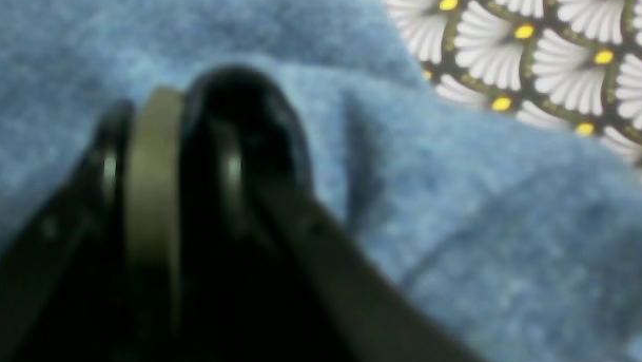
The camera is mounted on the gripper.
What distance separates the surface at 146,256 from the camera (inches)? Use a full sentence.
Relative to the camera, the surface at 146,256 sits at a depth of 3.6 inches.

Quick one: depth of the surface at 164,184 (inches)? Use a full sentence.
Seen from the camera, the surface at 164,184 lies at a depth of 3.6 inches.

Looking at this photo, what's the depth of the surface at 562,101 (inches)? Use a full sentence.
Measured from the camera, the surface at 562,101 is 8.2 inches away.

Can you tell how far the surface at 14,21 is from the camera (inches)? Use a full sentence.
The depth of the surface at 14,21 is 5.3 inches.

Say how far the surface at 14,21 is from the surface at 478,5. Answer in inches. Reply in plain English.
Straight-line distance, the surface at 14,21 to the surface at 478,5: 5.7 inches.

What distance separates the surface at 303,258 from the camera (inches)? Use a full sentence.
The z-distance from the camera to the surface at 303,258 is 3.0 inches.

